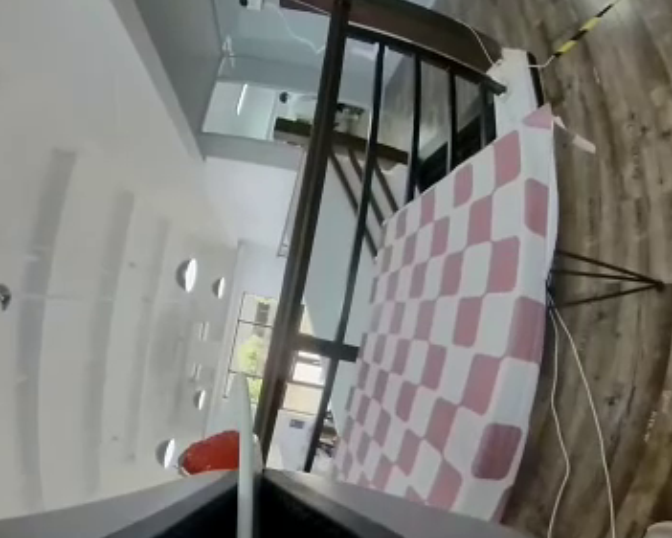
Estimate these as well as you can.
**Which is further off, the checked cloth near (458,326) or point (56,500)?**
That's point (56,500).

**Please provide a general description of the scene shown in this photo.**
The photo shows an indoor space viewed sideways, with a patterned cloth spread out beside a dark railing. A wood-look floor with pale cables is visible on one side, and a white ceiling with round lights is on the other. A window lets in daylight in the background.

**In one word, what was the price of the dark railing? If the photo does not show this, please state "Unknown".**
Unknown

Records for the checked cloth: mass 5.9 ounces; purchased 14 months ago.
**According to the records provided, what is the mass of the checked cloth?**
5.9 ounces

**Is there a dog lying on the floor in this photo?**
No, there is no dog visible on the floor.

